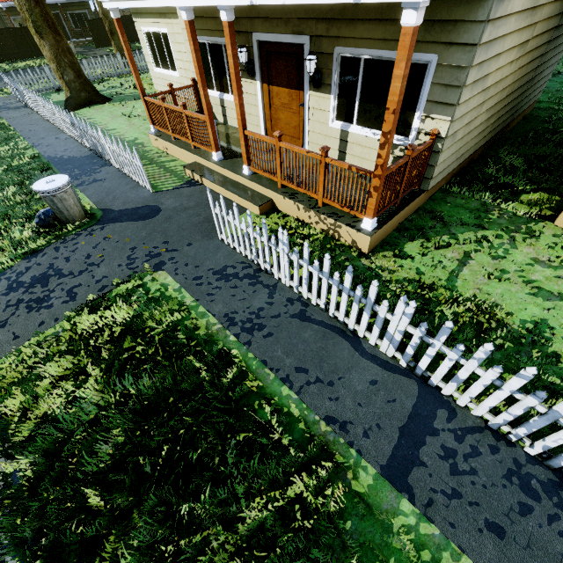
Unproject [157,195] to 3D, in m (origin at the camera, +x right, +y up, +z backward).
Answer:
(-3.09, 2.13, -6.98)

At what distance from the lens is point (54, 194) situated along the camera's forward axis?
5.59 meters

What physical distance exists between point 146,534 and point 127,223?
18.1ft

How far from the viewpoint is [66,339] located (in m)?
4.16

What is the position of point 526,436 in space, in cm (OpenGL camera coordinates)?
(262, -166, -301)

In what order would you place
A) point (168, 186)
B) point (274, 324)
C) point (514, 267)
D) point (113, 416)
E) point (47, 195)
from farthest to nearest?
point (168, 186) > point (47, 195) > point (514, 267) > point (274, 324) > point (113, 416)

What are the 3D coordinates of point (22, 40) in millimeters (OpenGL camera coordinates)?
(-22332, 20815, -24266)

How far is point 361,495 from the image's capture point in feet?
9.02

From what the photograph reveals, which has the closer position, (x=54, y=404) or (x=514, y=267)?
(x=54, y=404)

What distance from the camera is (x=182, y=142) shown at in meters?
8.06

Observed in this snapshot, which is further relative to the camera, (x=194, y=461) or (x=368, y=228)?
(x=368, y=228)

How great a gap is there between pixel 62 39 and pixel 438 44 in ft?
48.6

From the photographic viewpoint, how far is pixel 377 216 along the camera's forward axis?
5.07 meters

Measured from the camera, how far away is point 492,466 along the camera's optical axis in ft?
9.33

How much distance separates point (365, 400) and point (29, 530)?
3.49 m

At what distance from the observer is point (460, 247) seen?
4.97 m

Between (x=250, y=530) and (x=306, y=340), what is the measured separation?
210 centimetres

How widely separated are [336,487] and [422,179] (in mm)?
5407

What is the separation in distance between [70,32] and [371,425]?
44.5 m

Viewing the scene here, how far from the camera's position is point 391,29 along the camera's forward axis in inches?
182

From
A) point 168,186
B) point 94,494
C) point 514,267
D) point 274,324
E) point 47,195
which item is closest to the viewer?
point 94,494

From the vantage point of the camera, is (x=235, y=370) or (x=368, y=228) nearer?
(x=235, y=370)

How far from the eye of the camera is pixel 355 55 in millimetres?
5227
